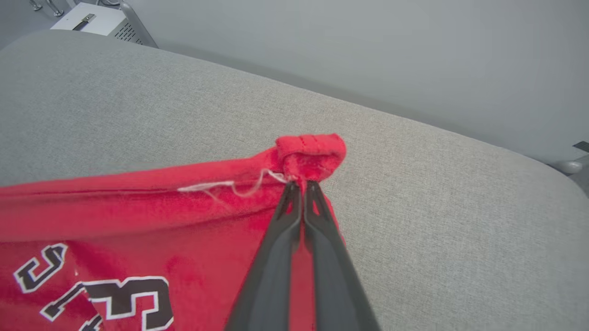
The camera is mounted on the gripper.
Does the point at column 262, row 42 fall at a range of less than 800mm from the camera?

yes

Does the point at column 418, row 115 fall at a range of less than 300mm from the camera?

no

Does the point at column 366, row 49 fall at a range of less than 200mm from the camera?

no

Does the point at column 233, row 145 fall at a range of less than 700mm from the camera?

yes

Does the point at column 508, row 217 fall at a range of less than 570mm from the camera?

yes

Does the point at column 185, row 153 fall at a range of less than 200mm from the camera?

no

